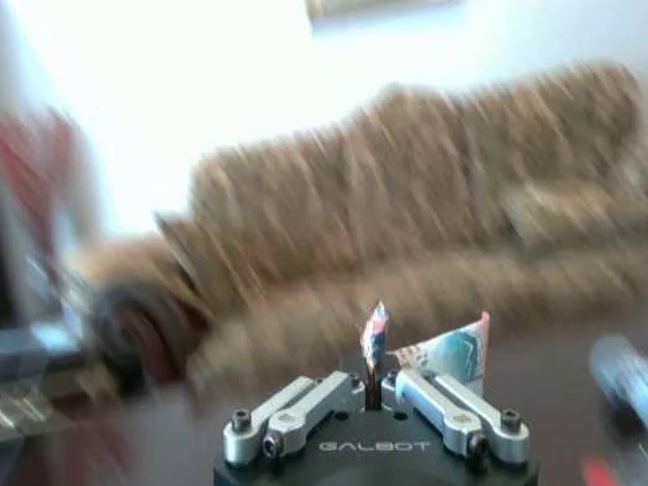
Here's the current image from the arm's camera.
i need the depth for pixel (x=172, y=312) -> Around 1.30 meters.
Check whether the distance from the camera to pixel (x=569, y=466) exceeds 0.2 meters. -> Yes
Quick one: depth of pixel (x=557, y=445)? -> The camera is 0.46 meters from pixel (x=557, y=445).
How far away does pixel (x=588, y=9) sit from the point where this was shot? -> Maybe 1.93 meters.
